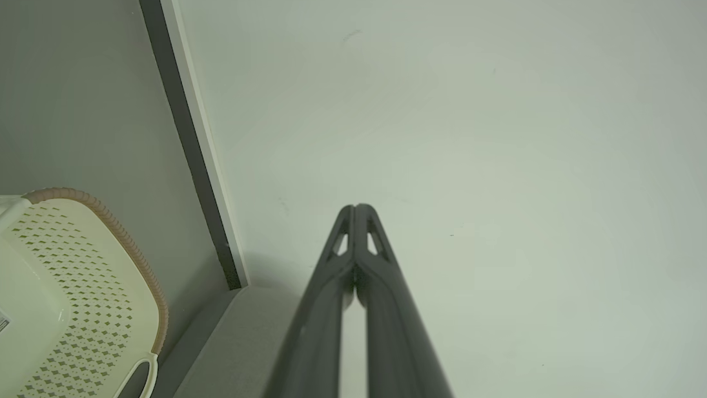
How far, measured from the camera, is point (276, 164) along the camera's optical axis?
63.2 centimetres

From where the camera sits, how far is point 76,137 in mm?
445

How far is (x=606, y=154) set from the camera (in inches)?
19.29

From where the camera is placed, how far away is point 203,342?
0.61 m

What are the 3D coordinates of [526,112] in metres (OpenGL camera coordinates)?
(0.273, 0.136, -0.490)

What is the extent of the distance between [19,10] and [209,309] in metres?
0.58

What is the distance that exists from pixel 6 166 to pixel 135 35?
0.32 metres

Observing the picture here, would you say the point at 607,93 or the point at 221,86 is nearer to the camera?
the point at 607,93

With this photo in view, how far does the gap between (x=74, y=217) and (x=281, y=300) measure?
0.43m

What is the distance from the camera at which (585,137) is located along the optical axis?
0.49 meters

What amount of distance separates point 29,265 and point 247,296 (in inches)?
15.05

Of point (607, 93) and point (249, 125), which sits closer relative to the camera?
point (607, 93)

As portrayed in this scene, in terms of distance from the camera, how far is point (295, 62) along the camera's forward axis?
0.55 metres

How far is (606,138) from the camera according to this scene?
1.580 ft

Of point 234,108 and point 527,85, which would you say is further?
point 234,108

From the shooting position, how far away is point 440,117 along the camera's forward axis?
52.7 centimetres

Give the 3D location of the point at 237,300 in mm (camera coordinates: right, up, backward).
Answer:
(-258, -224, -684)

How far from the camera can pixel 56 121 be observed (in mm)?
421

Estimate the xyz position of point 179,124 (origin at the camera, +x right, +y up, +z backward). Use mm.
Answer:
(-350, 151, -621)

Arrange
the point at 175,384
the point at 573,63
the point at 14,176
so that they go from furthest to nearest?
the point at 175,384 > the point at 573,63 > the point at 14,176

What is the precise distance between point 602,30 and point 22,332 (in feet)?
2.92

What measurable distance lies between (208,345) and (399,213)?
1.504 ft

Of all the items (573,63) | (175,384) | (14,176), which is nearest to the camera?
(14,176)
